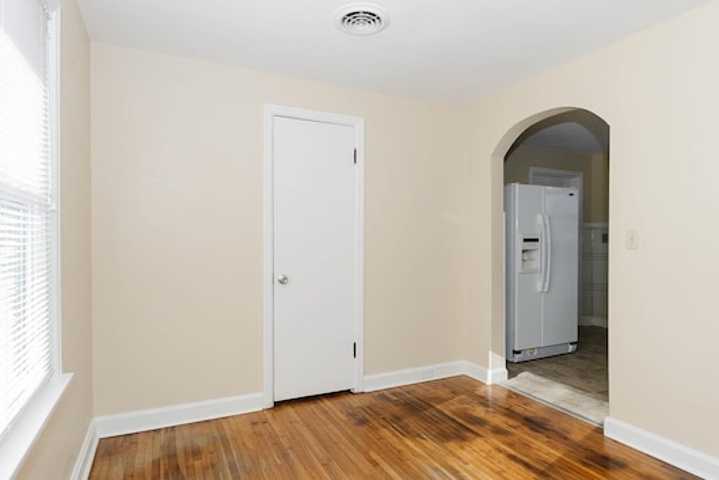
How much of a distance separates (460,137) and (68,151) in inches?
120

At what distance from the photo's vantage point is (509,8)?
2318 millimetres

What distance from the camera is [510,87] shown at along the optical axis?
3533mm

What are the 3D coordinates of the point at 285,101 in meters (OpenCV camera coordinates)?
(-0.55, -1.06, 3.37)

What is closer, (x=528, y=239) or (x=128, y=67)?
(x=128, y=67)

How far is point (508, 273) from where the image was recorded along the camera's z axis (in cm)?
438

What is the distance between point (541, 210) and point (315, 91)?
8.55ft

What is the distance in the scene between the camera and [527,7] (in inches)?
90.4

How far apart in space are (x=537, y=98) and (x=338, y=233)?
1.87m

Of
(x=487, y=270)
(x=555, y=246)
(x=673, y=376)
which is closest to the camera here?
(x=673, y=376)

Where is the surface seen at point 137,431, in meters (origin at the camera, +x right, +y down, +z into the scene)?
(-1.43, 1.24, 2.96)

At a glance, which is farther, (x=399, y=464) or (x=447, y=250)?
(x=447, y=250)

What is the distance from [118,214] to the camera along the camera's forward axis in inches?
116

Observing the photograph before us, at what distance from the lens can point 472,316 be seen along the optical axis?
4030 mm

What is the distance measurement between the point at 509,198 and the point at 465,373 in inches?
69.4

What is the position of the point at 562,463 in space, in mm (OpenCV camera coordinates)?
(1135, 1244, 2413)

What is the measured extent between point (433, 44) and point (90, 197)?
2349 millimetres

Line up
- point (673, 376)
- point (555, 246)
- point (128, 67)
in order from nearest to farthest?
point (673, 376)
point (128, 67)
point (555, 246)

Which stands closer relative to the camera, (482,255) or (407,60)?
(407,60)

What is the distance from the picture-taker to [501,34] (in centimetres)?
261

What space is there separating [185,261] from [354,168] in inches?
57.8

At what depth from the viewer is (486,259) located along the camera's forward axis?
3.87m

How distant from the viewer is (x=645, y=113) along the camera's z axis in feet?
8.31
